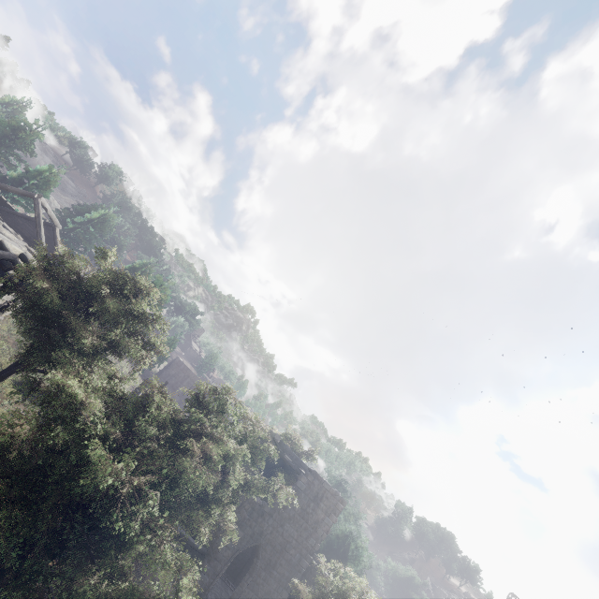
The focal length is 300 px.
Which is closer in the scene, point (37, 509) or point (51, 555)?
point (37, 509)

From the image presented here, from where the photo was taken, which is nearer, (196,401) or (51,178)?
(196,401)

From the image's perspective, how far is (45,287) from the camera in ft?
41.3

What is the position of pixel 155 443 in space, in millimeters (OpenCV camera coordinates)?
(-4583, 4583, 9555)

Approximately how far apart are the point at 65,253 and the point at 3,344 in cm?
958

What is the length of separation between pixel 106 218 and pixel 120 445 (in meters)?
41.7

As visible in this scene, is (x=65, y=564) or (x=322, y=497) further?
(x=322, y=497)

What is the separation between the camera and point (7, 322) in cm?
2202

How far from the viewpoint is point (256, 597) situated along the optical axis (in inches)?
762

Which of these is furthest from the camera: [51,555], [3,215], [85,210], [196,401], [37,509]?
[85,210]

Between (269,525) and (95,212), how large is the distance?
41341 millimetres

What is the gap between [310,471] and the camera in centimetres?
2192

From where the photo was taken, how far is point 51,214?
2492 centimetres

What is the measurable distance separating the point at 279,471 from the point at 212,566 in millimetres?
8277

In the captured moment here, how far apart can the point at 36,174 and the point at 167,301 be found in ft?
57.2

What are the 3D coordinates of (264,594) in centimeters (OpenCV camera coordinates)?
(-229, 1927, 1955)

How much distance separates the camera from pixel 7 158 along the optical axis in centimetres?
3412

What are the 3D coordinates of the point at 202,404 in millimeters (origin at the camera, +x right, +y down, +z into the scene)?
(-4419, 4804, 13664)

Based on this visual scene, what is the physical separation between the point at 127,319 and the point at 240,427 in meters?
7.86

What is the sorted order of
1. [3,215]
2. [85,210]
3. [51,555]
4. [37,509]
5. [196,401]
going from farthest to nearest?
[85,210] > [3,215] > [196,401] > [51,555] > [37,509]

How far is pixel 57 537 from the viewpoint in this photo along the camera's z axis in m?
8.02

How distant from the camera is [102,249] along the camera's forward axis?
16.3 metres

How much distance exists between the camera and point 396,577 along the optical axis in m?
72.1
